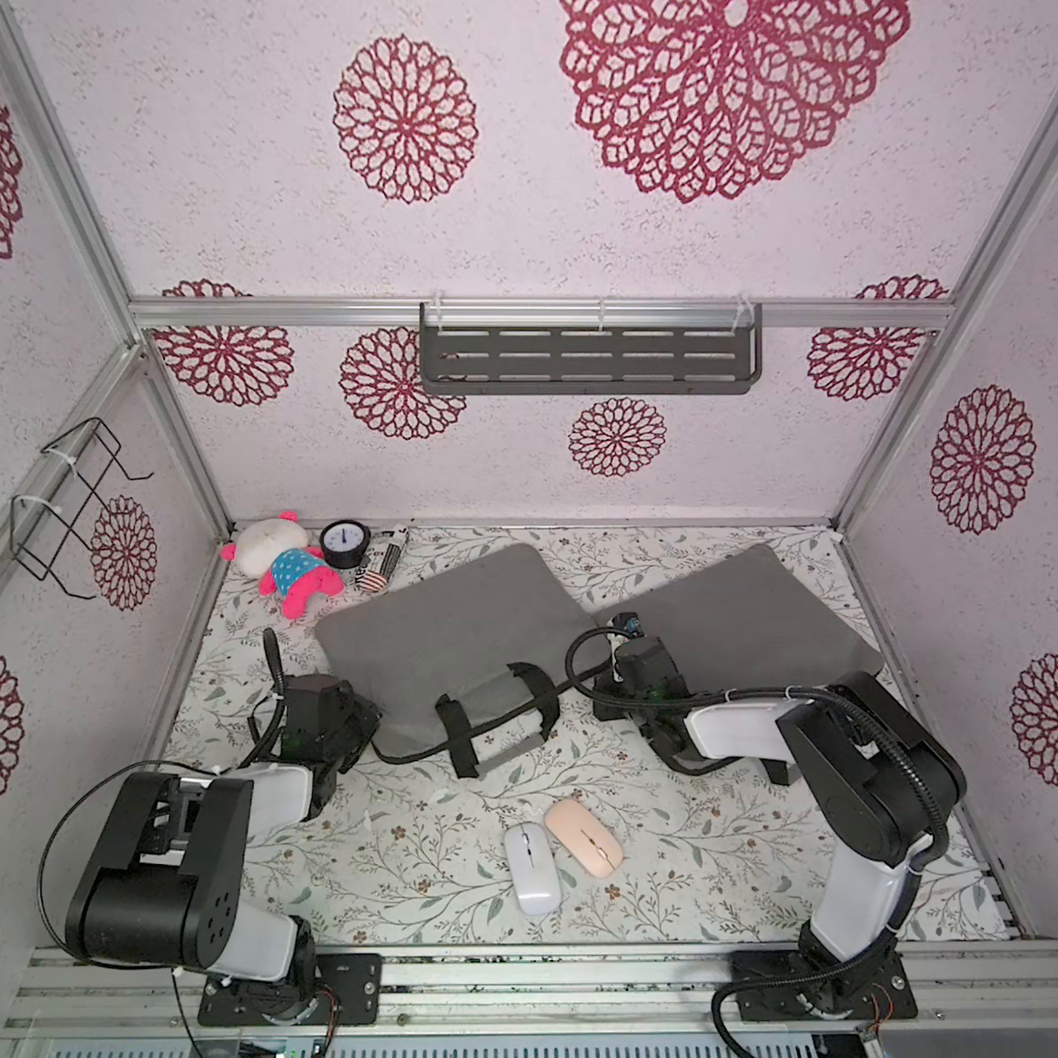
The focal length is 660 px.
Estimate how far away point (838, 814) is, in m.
0.528
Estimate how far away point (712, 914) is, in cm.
81.0
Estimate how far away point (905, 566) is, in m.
1.129
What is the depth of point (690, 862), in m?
0.850
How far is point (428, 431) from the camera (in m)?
1.133
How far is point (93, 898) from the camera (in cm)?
44.4
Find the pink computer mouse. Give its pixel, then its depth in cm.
(579, 832), 85.0 cm
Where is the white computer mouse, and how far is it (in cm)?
(532, 871), 82.5 cm
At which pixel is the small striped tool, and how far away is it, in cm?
(382, 564), 113.0 cm
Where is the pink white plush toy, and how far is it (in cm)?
(280, 551), 110.7 cm
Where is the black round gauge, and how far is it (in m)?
(345, 545), 1.169 m
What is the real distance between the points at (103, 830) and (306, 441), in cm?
79.4
